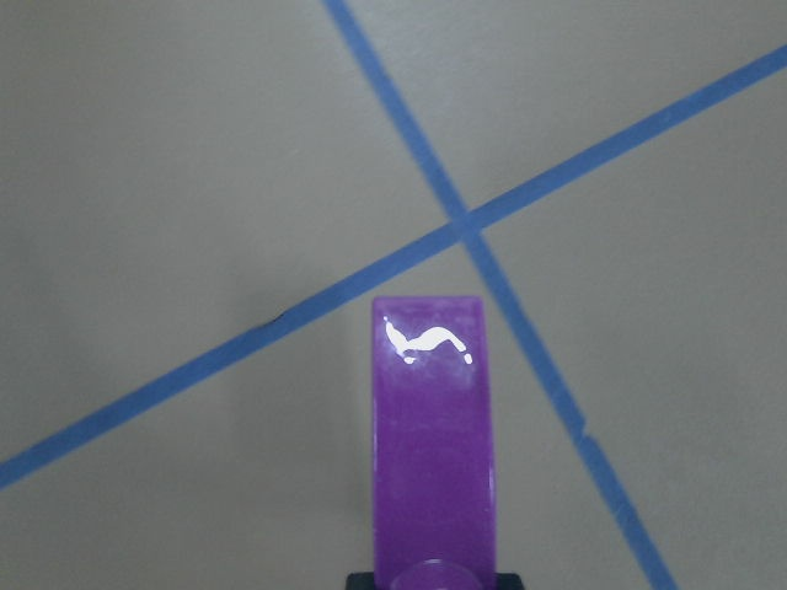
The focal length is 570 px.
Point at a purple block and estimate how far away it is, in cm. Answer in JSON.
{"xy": [433, 420], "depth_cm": 15.1}
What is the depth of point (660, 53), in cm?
27.3
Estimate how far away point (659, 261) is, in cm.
25.7
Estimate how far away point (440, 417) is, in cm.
15.1
